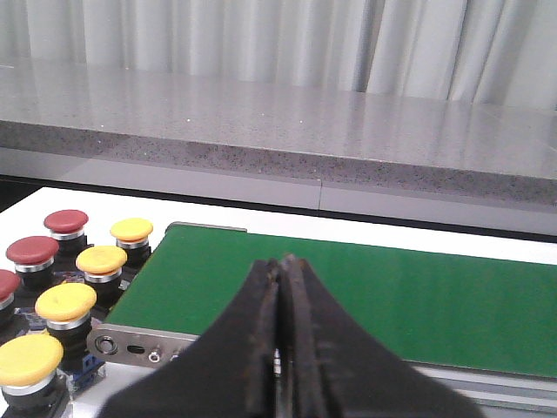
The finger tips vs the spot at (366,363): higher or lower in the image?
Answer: higher
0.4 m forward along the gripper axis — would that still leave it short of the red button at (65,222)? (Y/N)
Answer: N
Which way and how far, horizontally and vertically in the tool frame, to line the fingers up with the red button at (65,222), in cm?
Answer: 19.3 left / 9.5 down
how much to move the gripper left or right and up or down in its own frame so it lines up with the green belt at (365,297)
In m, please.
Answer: 0.072 right / 0.126 down
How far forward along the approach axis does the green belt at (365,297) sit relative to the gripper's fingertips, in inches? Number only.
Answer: 7.5
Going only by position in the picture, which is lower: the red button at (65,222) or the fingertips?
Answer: the fingertips
